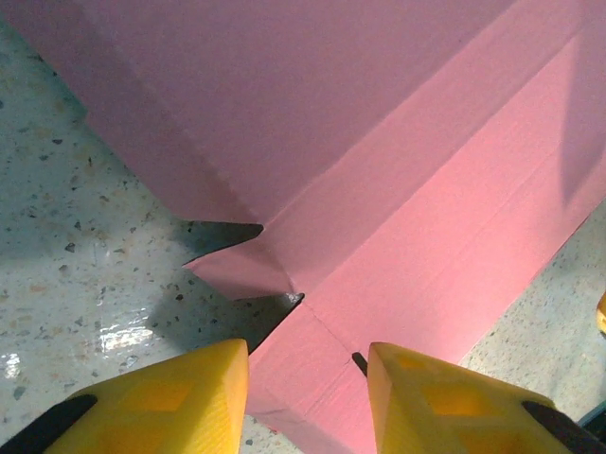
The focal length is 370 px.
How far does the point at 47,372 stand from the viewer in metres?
0.115

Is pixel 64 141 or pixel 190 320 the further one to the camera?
pixel 190 320

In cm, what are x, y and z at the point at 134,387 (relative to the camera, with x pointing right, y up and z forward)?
(-3.1, -3.0, 6.7)

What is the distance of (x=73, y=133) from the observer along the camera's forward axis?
10.0 cm

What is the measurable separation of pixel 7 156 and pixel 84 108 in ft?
0.075

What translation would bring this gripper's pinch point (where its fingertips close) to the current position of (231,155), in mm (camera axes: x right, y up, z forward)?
(-23, 56, 21)

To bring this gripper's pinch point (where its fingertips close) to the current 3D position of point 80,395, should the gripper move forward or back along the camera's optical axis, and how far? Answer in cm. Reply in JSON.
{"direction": "back", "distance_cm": 2.9}

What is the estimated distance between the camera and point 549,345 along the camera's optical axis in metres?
0.307

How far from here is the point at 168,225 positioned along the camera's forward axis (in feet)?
0.394

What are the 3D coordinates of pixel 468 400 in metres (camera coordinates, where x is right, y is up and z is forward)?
(0.031, -0.033, 0.069)

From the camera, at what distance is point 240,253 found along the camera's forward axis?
0.127m

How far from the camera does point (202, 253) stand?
12.9 centimetres

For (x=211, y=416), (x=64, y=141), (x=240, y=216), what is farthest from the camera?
(x=240, y=216)

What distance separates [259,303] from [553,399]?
0.356 metres

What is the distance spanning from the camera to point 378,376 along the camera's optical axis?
8.1 centimetres

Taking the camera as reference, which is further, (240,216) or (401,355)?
(240,216)

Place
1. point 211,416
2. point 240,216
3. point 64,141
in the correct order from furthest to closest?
point 240,216 > point 64,141 > point 211,416

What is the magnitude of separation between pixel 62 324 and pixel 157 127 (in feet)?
0.224

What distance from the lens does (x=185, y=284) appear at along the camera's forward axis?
0.129 m

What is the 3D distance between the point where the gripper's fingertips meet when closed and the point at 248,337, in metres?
0.062

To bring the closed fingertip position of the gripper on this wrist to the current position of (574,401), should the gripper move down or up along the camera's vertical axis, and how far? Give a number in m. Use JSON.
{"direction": "down", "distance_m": 0.149}

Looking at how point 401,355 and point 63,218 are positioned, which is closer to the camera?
point 401,355

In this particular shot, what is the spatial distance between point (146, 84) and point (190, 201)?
0.036m

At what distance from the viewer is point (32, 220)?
0.332 ft

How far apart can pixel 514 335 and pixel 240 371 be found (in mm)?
254

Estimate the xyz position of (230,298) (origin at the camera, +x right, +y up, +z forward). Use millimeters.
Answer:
(-27, -27, 140)
